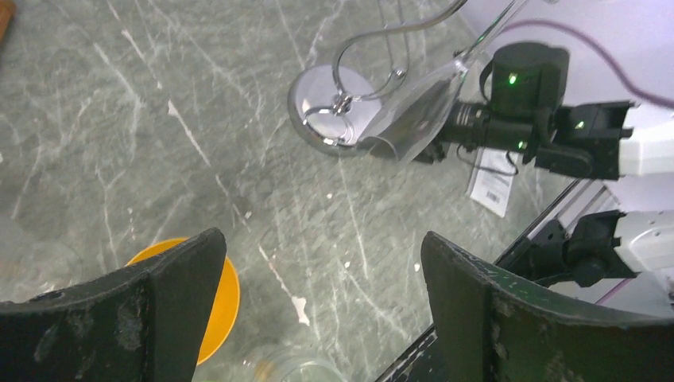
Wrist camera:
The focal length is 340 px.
Straight-line distance, the surface at (263, 282) to the surface at (577, 81): 677 millimeters.
The camera sees the surface at (313, 244) at a depth of 440 millimeters.
The surface at (577, 81) appears at a camera distance of 647 millimeters.
The z-distance from the camera to the surface at (32, 172) is 354 millimeters.
The distance separating the surface at (243, 234) and the surface at (444, 78) is roughly 321 millimeters.
The estimated depth of the surface at (263, 282) from the camera is 403 millimeters.
From the surface at (20, 121) to the surface at (32, 172) it is 60 millimeters.
In this image, the depth of the surface at (444, 78) is roughly 441 millimeters.
